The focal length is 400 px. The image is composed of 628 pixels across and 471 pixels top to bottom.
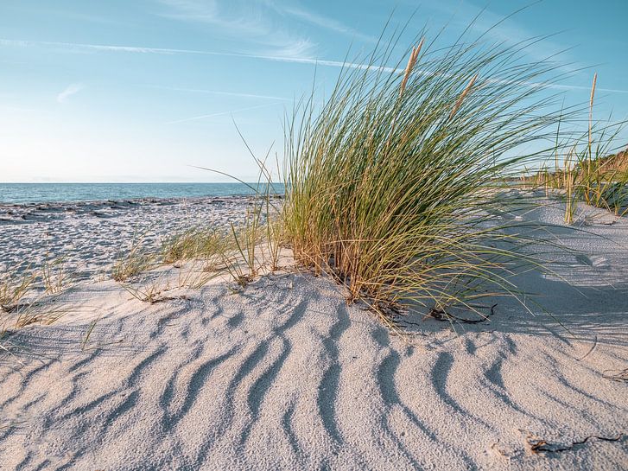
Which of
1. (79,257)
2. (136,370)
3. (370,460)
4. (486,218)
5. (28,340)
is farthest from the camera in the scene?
(79,257)

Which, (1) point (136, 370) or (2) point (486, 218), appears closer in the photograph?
(1) point (136, 370)

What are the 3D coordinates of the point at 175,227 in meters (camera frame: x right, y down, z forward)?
(-2.54, -0.14, 7.29)

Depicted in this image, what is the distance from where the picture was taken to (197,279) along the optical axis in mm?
2741

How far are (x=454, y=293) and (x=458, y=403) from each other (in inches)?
34.2

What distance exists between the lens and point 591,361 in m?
1.92

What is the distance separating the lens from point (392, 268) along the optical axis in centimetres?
228

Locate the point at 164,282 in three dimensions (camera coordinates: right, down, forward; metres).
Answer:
(-1.12, 0.35, 2.97)

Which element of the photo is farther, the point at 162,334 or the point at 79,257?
the point at 79,257

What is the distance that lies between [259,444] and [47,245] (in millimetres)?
5367

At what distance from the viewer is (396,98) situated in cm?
240

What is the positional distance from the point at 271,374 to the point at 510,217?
3.48 meters

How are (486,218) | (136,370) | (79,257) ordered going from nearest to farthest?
(136,370) → (486,218) → (79,257)

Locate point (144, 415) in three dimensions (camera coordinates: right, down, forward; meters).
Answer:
(-0.65, 0.69, 1.52)

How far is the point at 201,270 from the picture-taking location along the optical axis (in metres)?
2.98

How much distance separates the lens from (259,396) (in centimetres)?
163

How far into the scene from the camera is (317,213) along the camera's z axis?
7.98ft

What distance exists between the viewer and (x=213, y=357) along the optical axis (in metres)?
1.87

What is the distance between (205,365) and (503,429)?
1.23 meters

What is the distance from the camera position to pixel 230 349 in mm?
1922

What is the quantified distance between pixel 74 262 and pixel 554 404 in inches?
182

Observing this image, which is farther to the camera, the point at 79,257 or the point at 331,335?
the point at 79,257

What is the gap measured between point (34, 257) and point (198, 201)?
34.6ft
